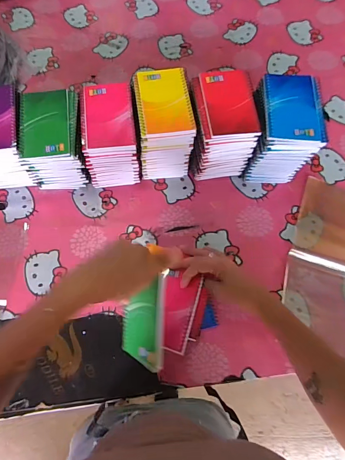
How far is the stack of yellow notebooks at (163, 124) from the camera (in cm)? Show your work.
Edge pixels: (160, 69), (172, 178)
Real span ~ 20.5 cm
Apparent span = sqrt((172 - 160)**2 + (178 - 69)**2) = 110 px
Focal length ~ 320 px
Distance = focal length * real span / apparent span = 320 * 20.5 / 110 = 59.6 cm
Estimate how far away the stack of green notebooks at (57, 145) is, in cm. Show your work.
Edge pixels: (44, 91), (56, 189)
Real span ~ 18.3 cm
Apparent span = sqrt((56 - 44)**2 + (189 - 91)**2) = 99 px
Distance = focal length * real span / apparent span = 320 * 18.3 / 99 = 59.2 cm
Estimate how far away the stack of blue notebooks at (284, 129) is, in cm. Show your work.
Edge pixels: (284, 74), (284, 183)
Real span ~ 20.0 cm
Apparent span = 183 - 74 = 109 px
Distance = focal length * real span / apparent span = 320 * 20.0 / 109 = 58.7 cm
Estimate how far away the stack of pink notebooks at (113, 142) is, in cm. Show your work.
Edge pixels: (102, 84), (113, 187)
Real span ~ 19.4 cm
Apparent span = sqrt((113 - 102)**2 + (187 - 84)**2) = 104 px
Distance = focal length * real span / apparent span = 320 * 19.4 / 104 = 59.7 cm
